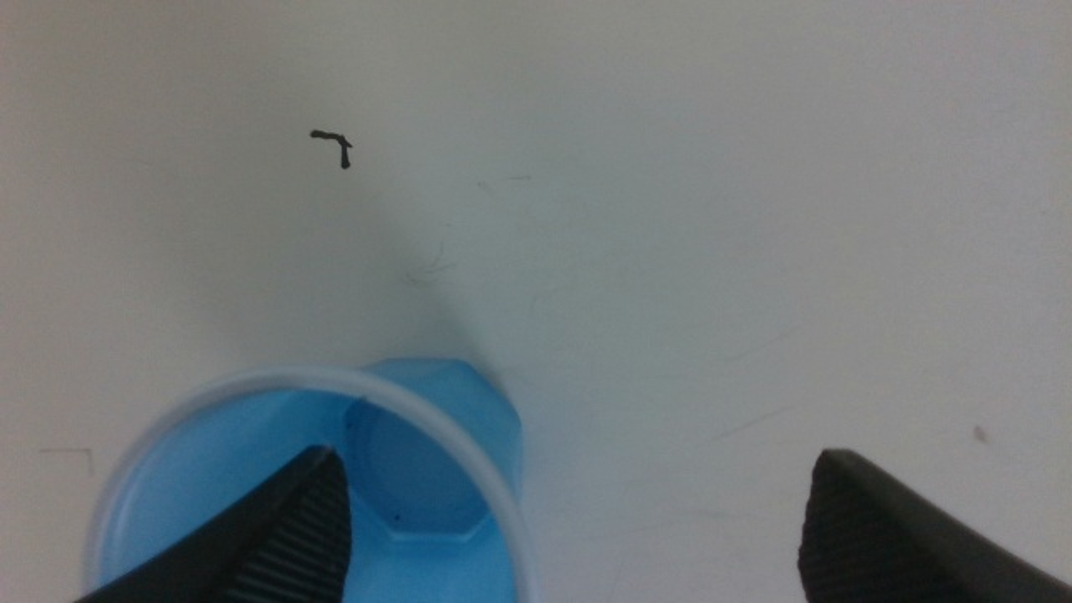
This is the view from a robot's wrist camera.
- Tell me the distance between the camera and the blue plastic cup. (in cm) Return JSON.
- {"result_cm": 18.8}
